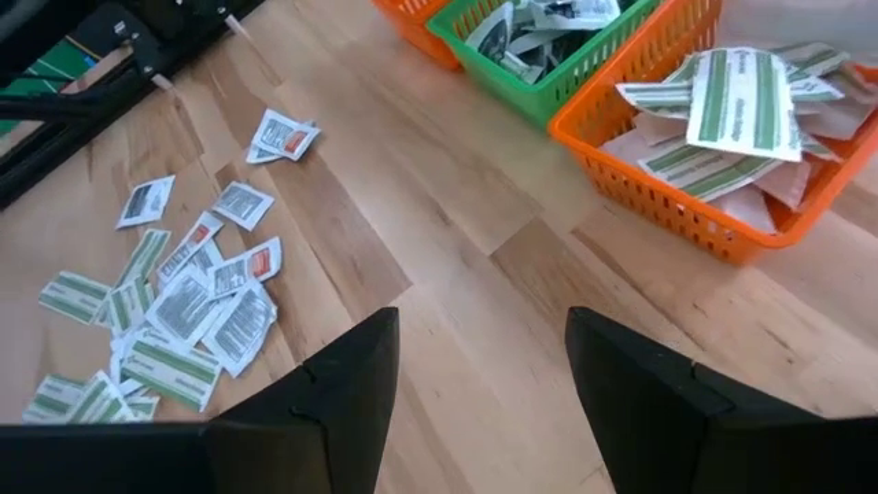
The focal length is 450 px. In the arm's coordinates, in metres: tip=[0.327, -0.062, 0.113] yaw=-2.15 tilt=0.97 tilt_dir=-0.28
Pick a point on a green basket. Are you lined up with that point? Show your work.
Green basket: pixel (538, 98)
Spot straight below the gripper: (574, 412)
Gap right in the picture ~ 0.012 m (measured parallel to the ground, though from here the point appears left of the landing spot)
Gap up in the picture ~ 0.149 m
Picture right, in the arm's axes = (cos(yaw), sin(yaw)) = (cos(-2.15), sin(-2.15)) = (-0.547, -0.837)
Picture up, in the arm's axes = (-sin(yaw), cos(yaw)) = (0.837, -0.547)
Move = gap right * picture right + gap up * picture up = 0.012 * (-0.547, -0.837) + 0.149 * (0.837, -0.547) = (0.118, -0.092) m
Target = tip + move = (0.327, -0.062) + (0.118, -0.092) = (0.445, -0.154) m
Length of the move = sqrt(0.118**2 + (-0.092)**2) = 0.150 m
Lined up (within 0.02 m)? 0.150 >= 0.02, so no
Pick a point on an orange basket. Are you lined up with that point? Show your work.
Orange basket: pixel (593, 118)
Spot straight below the gripper: (574, 412)
Gap right in the picture ~ 0.036 m
Gap up in the picture ~ 0.133 m
Picture right, in the arm's axes = (cos(yaw), sin(yaw)) = (cos(-2.15), sin(-2.15)) = (-0.547, -0.837)
Picture up, in the arm's axes = (-sin(yaw), cos(yaw)) = (0.837, -0.547)
Move = gap right * picture right + gap up * picture up = 0.036 * (-0.547, -0.837) + 0.133 * (0.837, -0.547) = (0.092, -0.103) m
Target = tip + move = (0.327, -0.062) + (0.092, -0.103) = (0.419, -0.165) m
Length of the move = sqrt(0.092**2 + (-0.103)**2) = 0.138 m
Lined up (within 0.02 m)? 0.138 >= 0.02, so no
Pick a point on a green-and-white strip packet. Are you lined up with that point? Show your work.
Green-and-white strip packet: pixel (74, 294)
Spot straight below the gripper: (574, 412)
Gap right in the picture ~ -0.413 m
Gap up in the picture ~ 0.124 m
Picture right, in the arm's axes = (cos(yaw), sin(yaw)) = (cos(-2.15), sin(-2.15)) = (-0.547, -0.837)
Picture up, in the arm's axes = (-sin(yaw), cos(yaw)) = (0.837, -0.547)
Move = gap right * picture right + gap up * picture up = -0.413 * (-0.547, -0.837) + 0.124 * (0.837, -0.547) = (0.330, 0.278) m
Target = tip + move = (0.327, -0.062) + (0.330, 0.278) = (0.657, 0.216) m
Length of the move = sqrt(0.330**2 + 0.278**2) = 0.431 m
Lined up (within 0.02 m)? 0.431 >= 0.02, so no
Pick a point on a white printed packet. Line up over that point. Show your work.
White printed packet: pixel (147, 201)
Spot straight below the gripper: (574, 412)
Gap right in the picture ~ -0.362 m
Gap up in the picture ~ 0.211 m
Picture right, in the arm's axes = (cos(yaw), sin(yaw)) = (cos(-2.15), sin(-2.15)) = (-0.547, -0.837)
Picture up, in the arm's axes = (-sin(yaw), cos(yaw)) = (0.837, -0.547)
Move = gap right * picture right + gap up * picture up = -0.362 * (-0.547, -0.837) + 0.211 * (0.837, -0.547) = (0.375, 0.188) m
Target = tip + move = (0.327, -0.062) + (0.375, 0.188) = (0.702, 0.126) m
Length of the move = sqrt(0.375**2 + 0.188**2) = 0.419 m
Lined up already (within 0.02 m)? 0.419 >= 0.02, so no
